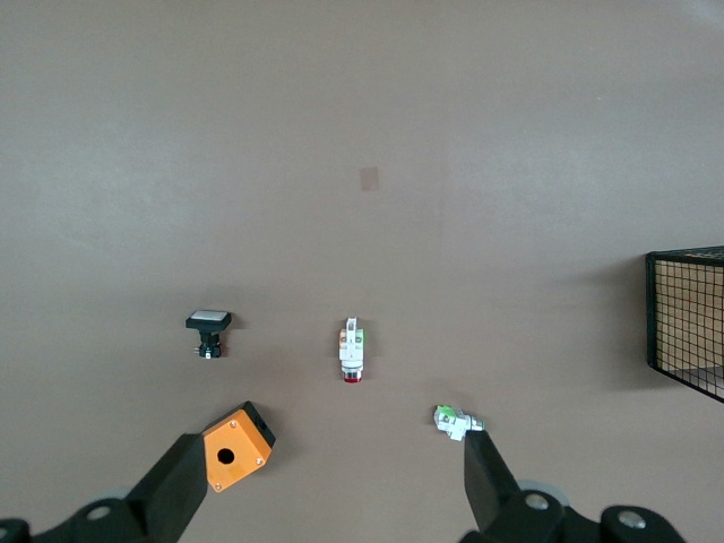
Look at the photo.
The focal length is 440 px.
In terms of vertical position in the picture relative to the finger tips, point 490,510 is further down.
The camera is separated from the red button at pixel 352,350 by 0.560 m.
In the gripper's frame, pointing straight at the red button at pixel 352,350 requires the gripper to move down.
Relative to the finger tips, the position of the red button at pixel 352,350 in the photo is higher.
